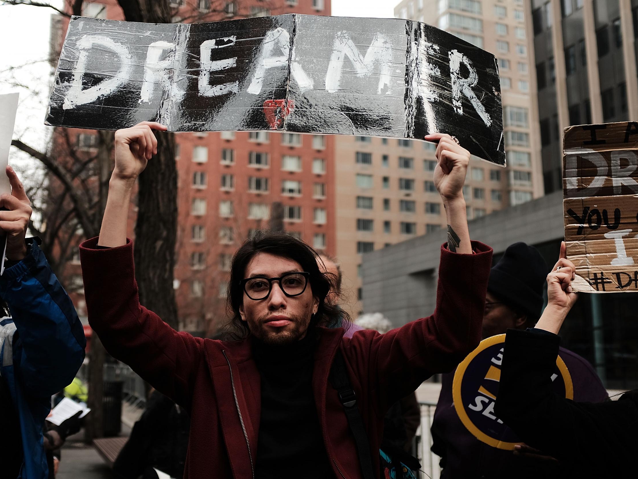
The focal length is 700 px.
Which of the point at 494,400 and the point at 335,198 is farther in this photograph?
the point at 335,198

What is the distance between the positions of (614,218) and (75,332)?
2039mm

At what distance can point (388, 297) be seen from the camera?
151 feet

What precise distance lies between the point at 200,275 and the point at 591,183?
53103 millimetres

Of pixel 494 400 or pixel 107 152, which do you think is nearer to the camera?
pixel 494 400

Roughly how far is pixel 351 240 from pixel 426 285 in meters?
31.1

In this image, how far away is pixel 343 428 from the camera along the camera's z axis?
7.62ft

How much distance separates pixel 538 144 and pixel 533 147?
268 mm

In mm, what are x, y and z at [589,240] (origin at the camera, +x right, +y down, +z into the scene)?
(1043, 6, 2726)

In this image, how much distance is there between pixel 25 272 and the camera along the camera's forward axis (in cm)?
239

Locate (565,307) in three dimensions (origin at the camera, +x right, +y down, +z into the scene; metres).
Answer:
(0.91, 0.25, 2.62)

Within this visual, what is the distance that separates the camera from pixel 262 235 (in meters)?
2.90

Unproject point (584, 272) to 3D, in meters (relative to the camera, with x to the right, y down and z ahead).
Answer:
(1.01, 0.13, 2.70)

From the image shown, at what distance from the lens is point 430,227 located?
77967 mm

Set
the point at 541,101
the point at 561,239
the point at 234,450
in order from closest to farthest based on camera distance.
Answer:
the point at 234,450
the point at 561,239
the point at 541,101

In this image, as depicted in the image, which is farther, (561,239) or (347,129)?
(561,239)

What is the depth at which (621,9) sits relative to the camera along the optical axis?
29.4 m

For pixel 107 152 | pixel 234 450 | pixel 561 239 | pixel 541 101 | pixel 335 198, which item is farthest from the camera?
pixel 335 198

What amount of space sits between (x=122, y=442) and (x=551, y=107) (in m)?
28.3

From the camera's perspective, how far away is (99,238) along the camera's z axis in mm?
2333

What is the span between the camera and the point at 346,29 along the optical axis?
2.85 m

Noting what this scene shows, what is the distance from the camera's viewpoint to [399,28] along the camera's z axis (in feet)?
9.30

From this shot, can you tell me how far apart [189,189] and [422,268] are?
1050 inches
